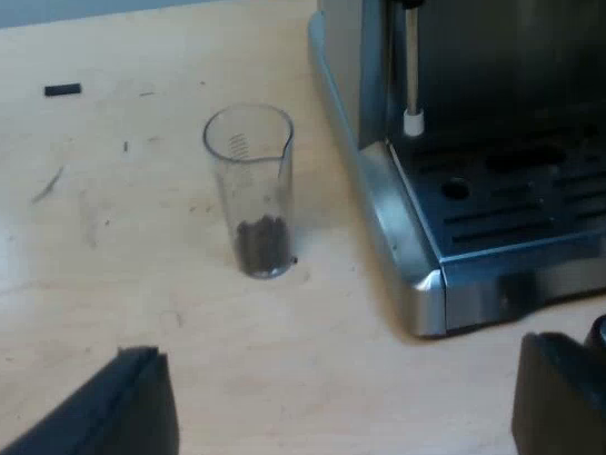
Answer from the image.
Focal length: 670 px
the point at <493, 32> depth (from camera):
41.7 cm
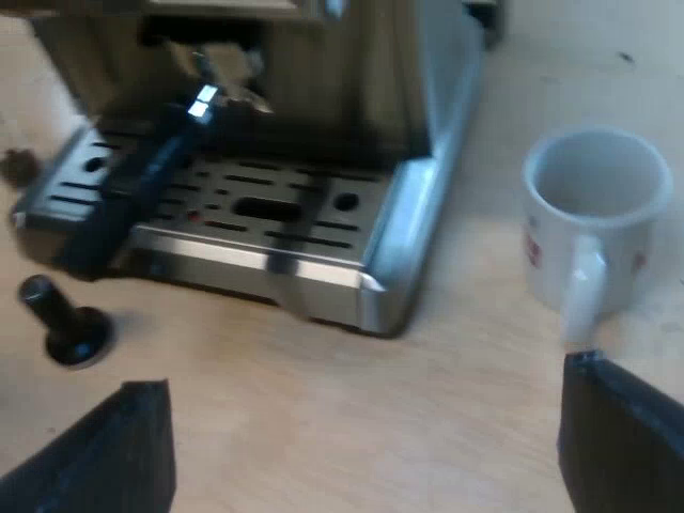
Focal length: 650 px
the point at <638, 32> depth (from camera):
62.3 cm
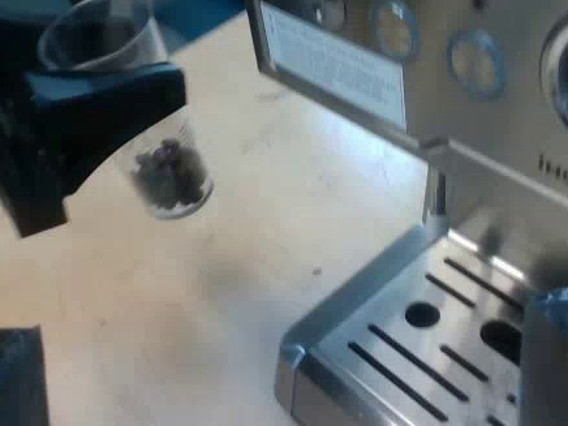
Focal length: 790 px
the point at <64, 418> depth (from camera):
48.9 cm
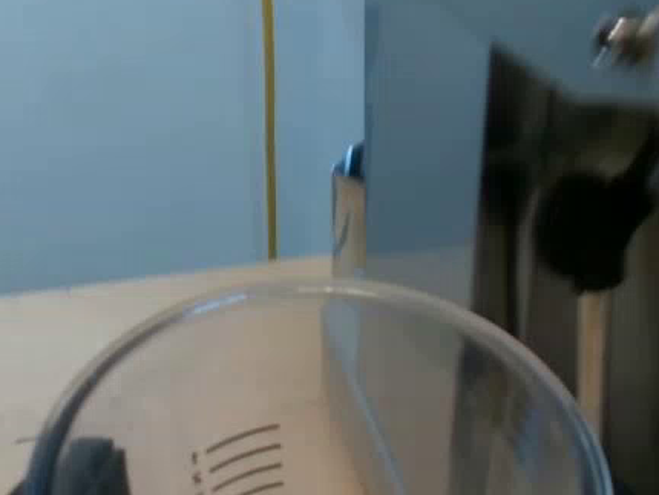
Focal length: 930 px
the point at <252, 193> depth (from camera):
101.0 cm
